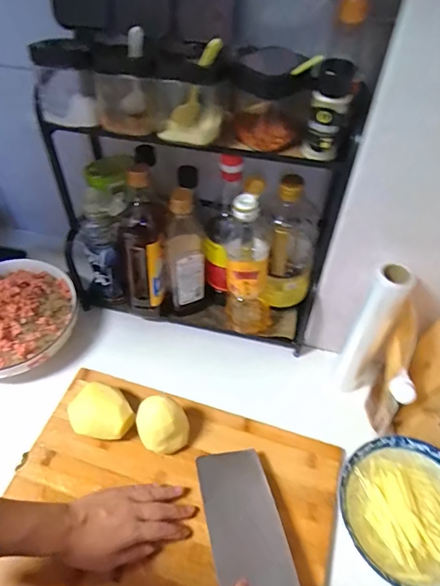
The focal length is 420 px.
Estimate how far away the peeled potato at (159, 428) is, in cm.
57.1
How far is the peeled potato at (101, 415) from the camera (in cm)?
58.9
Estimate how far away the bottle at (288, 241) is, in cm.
63.7
